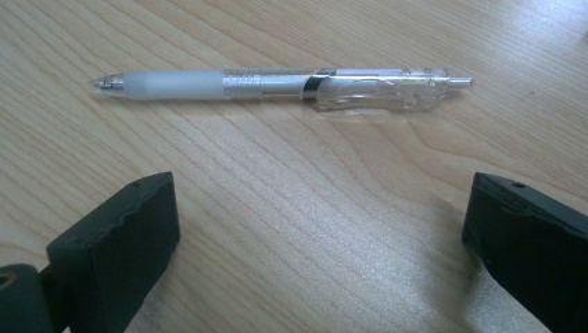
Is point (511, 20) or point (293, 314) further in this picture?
point (511, 20)

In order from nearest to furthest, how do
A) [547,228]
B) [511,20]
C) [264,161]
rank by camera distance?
[547,228]
[264,161]
[511,20]

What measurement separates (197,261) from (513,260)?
0.086 m

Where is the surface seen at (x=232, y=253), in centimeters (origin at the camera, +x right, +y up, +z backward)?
(-1.9, -2.8, -9.6)

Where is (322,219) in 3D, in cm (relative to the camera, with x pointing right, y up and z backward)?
(1.0, -1.8, -10.0)

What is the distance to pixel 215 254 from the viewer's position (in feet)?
0.313

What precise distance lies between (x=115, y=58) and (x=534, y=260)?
0.163 m

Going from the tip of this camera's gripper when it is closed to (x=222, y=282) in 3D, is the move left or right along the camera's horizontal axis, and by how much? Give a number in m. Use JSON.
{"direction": "left", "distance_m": 0.030}

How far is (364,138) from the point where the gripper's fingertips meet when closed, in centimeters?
2.5

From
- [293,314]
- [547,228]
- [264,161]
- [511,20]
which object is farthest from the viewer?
[511,20]

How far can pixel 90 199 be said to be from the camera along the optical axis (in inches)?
4.09

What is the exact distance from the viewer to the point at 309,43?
0.448 feet

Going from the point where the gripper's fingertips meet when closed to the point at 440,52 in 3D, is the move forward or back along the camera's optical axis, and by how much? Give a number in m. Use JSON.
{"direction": "forward", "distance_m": 0.021}

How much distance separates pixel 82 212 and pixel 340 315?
0.091 meters

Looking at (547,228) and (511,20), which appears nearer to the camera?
(547,228)

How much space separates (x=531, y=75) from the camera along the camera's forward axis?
0.127 metres

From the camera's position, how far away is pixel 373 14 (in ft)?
0.477

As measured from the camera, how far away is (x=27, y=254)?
0.096 m

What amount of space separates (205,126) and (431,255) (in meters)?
0.092

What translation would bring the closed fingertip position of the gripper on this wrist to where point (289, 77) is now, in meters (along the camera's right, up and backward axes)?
(-0.010, 0.041, -0.003)

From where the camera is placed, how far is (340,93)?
115mm

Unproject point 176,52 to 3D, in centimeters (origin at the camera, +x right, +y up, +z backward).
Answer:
(-5.2, 5.1, -13.5)

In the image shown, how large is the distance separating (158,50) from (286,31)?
59 mm

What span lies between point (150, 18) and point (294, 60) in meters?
0.075

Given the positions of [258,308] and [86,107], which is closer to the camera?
[258,308]

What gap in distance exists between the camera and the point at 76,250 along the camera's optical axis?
0.172 ft

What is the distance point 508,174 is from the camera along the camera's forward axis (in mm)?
107
